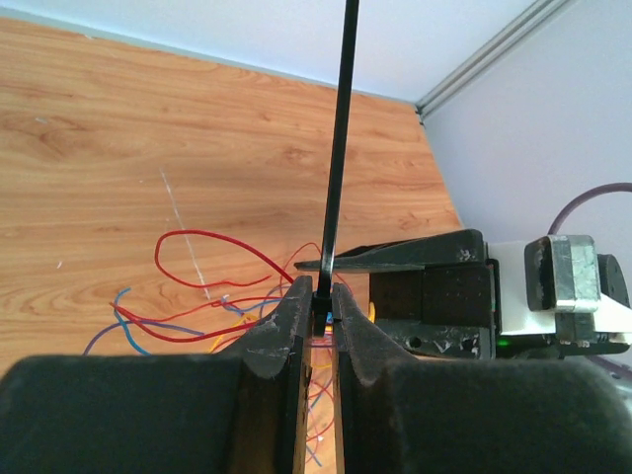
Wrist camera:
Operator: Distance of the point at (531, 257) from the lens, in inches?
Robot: 9.1 in.
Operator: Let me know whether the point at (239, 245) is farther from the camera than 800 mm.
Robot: No.
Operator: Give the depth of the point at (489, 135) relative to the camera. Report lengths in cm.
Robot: 79.8 cm.
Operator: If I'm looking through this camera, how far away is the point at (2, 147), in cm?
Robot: 37.3 cm.
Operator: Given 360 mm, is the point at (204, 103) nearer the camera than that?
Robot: No.
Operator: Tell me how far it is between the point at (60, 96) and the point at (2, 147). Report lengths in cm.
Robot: 8.9 cm.
